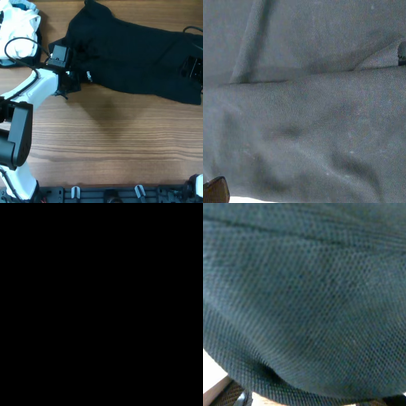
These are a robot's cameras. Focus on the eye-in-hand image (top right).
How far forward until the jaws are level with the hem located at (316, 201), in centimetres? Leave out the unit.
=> 8.1
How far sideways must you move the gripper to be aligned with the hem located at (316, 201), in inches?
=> 0.5 left
